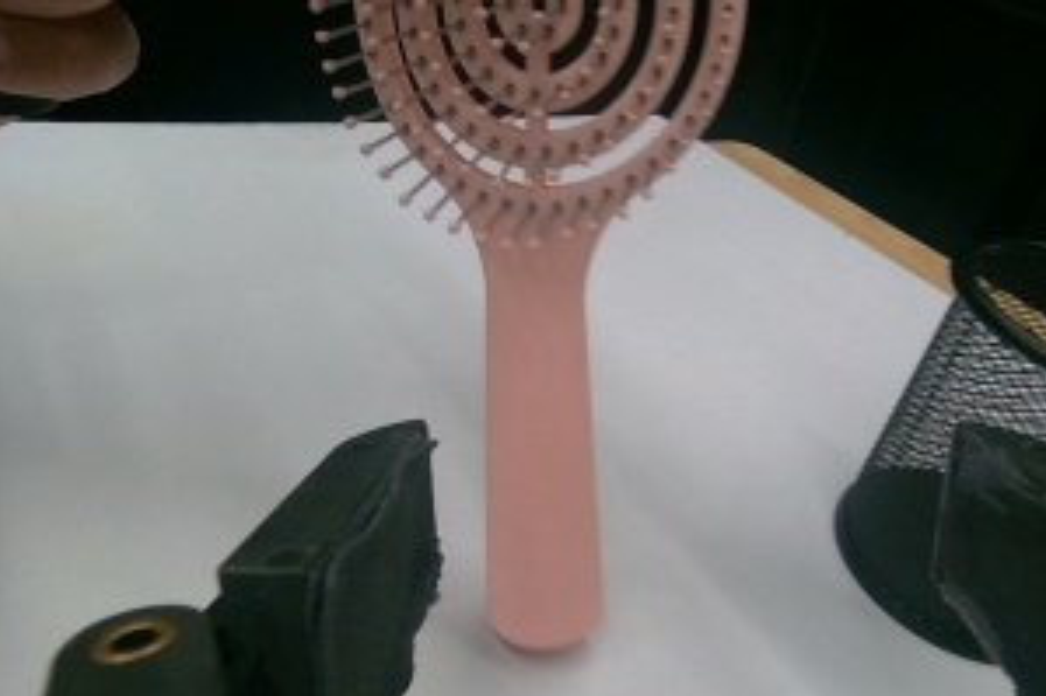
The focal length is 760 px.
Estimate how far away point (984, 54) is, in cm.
123.8
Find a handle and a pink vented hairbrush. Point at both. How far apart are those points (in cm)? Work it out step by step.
Handle: pixel (543, 466), depth ≈ 16.3 cm
Pink vented hairbrush: pixel (516, 134), depth ≈ 14.6 cm
Gap in the image plane ≈ 6.5 cm
Depth gap = 16.3 − 14.6 = 1.7 cm
Distance = √(gap in the image plane² + depth gap²) = √(6.5² + 1.7²) = 6.7 cm
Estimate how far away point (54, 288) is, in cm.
27.8
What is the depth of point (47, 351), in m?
0.25
